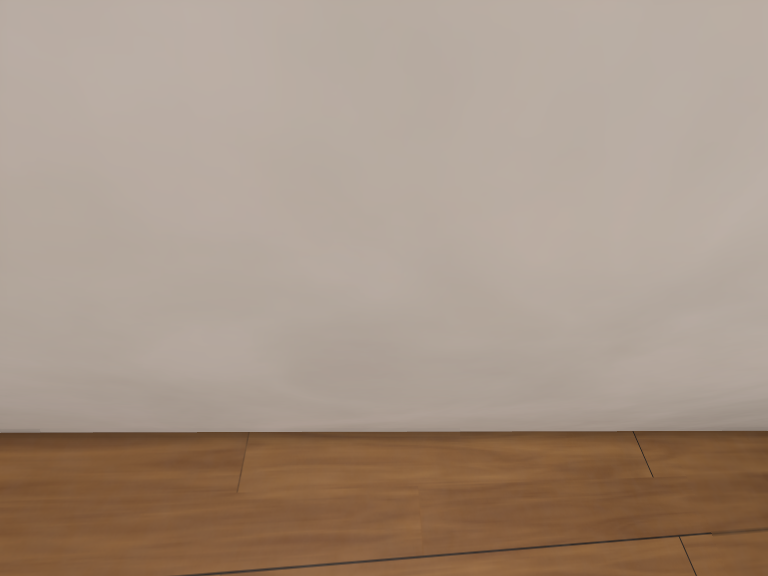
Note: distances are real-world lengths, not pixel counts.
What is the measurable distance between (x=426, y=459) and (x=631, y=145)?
875 millimetres

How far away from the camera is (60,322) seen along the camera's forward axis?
0.250 meters

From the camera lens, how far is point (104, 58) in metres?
0.099

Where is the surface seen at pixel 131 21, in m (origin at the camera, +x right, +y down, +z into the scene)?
(-0.077, -0.081, 0.091)

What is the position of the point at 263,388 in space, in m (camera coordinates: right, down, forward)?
(-0.175, 0.146, 0.435)

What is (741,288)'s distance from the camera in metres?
0.235

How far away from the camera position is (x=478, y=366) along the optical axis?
37.9cm

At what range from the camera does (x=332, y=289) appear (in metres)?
0.219

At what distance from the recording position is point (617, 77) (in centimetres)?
10.8

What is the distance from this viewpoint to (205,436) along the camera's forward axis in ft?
2.466

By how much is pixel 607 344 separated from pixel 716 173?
0.767 ft

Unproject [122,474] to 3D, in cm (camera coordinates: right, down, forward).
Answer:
(-59.6, 42.5, 68.2)

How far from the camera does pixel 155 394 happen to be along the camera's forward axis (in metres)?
0.446

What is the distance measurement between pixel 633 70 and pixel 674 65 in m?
0.014

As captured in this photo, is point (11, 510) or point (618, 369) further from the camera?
point (11, 510)

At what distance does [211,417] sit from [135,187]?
0.600 metres

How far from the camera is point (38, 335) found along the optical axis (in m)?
0.269

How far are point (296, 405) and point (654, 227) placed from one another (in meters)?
0.536

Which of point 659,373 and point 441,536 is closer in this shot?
point 659,373

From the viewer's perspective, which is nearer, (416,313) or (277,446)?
(416,313)

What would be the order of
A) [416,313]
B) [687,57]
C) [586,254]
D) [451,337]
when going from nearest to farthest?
[687,57] → [586,254] → [416,313] → [451,337]

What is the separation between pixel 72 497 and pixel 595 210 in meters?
1.047

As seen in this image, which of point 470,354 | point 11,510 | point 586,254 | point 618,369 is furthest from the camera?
point 11,510
